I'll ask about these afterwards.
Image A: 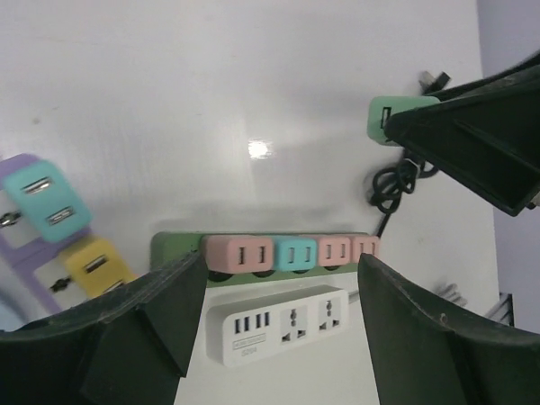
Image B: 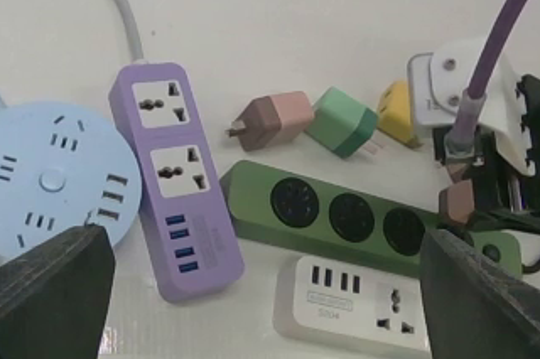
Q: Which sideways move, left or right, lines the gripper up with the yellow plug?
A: right
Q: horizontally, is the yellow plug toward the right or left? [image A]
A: left
